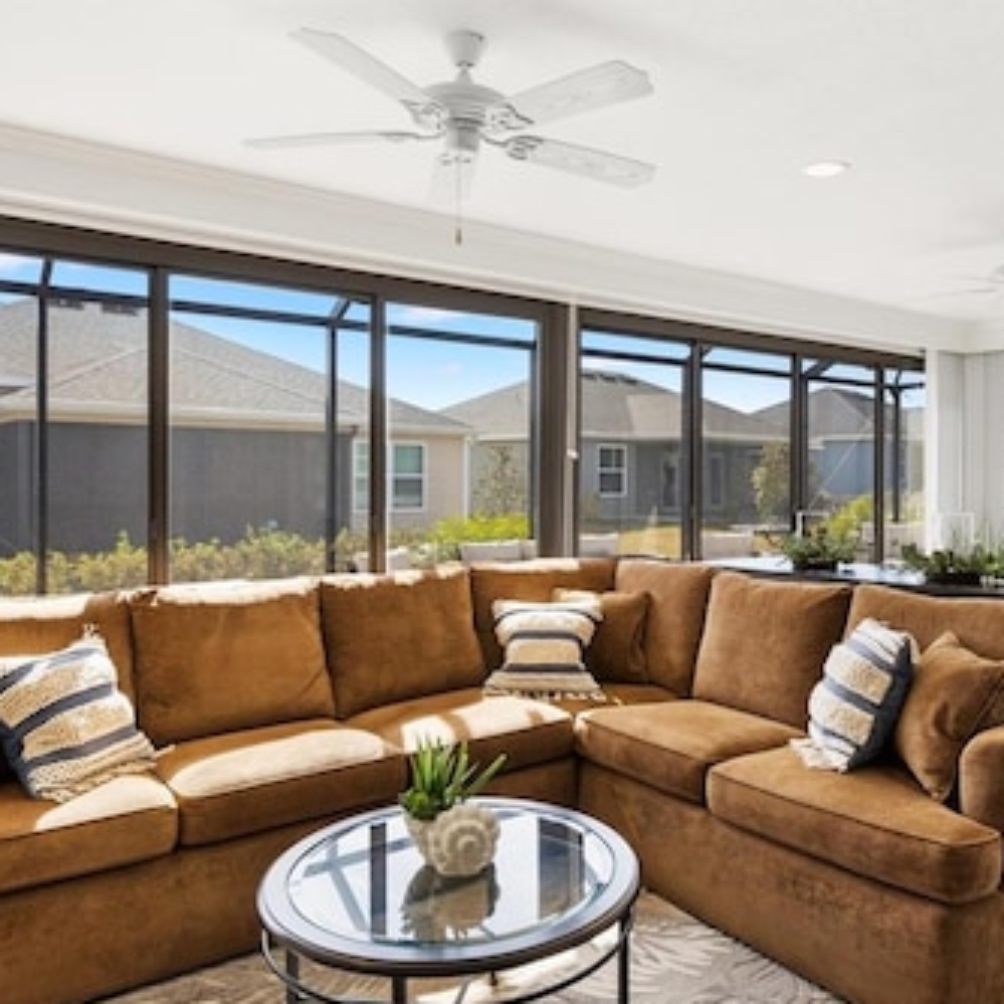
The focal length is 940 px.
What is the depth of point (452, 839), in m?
2.148
